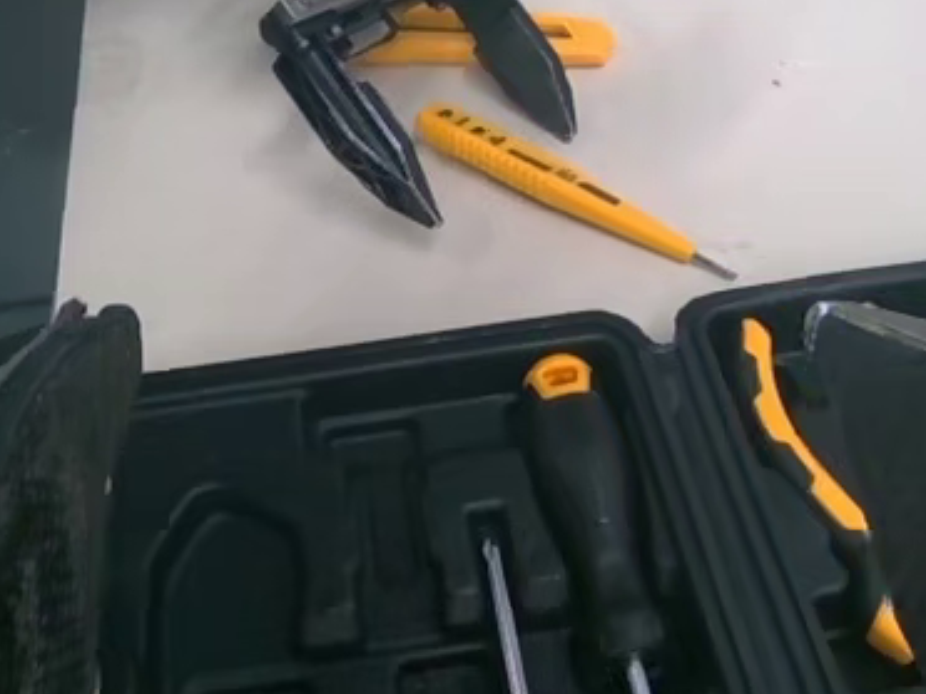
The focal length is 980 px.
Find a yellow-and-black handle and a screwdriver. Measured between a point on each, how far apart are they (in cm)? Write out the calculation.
Yellow-and-black handle: pixel (792, 456), depth ≈ 24.7 cm
Screwdriver: pixel (449, 128), depth ≈ 35.1 cm
Offset in the image plane ≈ 12.8 cm
Depth offset = 35.1 - 24.7 = 10.4 cm
Total distance = sqrt(offset in the image plane^2 + depth offset^2) = sqrt(12.8^2 + 10.4^2) = 16.5 cm
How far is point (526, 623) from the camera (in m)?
0.236
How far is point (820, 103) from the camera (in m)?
0.370
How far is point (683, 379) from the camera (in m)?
0.266
